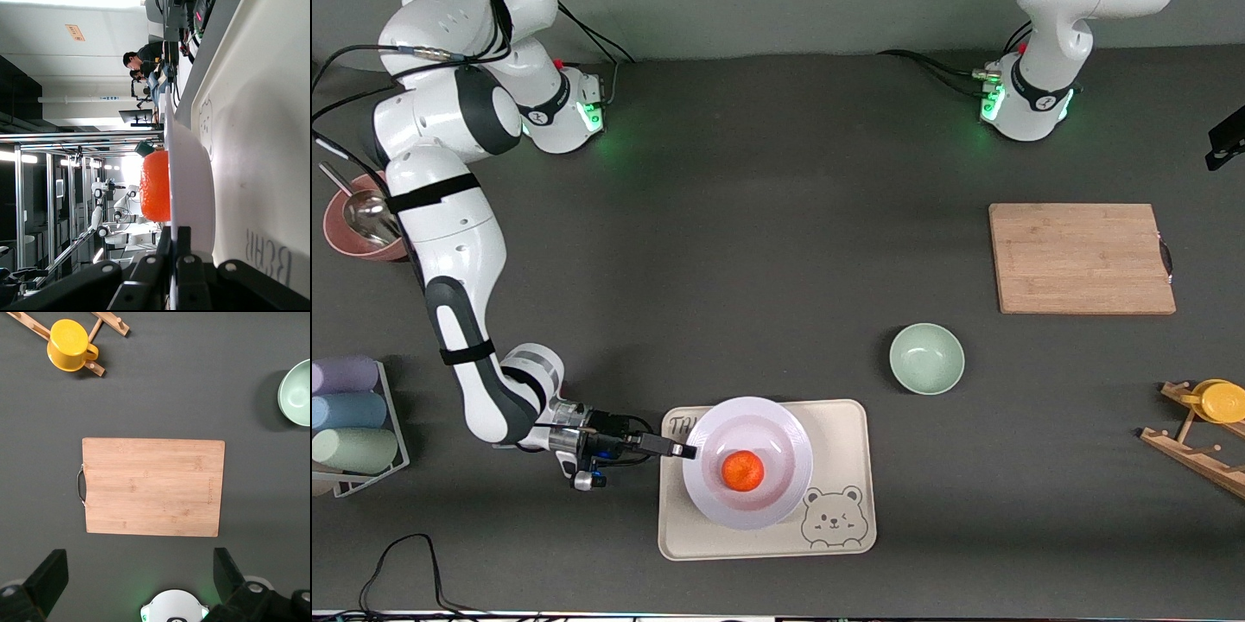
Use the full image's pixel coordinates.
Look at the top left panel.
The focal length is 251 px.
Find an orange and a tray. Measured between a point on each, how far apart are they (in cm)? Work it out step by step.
Orange: at (155, 186), depth: about 18.9 cm
Tray: at (276, 141), depth: about 15.8 cm
Gap across the image: about 8.6 cm
Depth gap = 18.9 - 15.8 = 3.1 cm
Straight-line distance = sqrt(gap across the image^2 + depth gap^2) = sqrt(8.6^2 + 3.1^2) = 9.1 cm
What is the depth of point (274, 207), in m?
0.166
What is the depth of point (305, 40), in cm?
12.3
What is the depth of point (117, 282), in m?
0.109
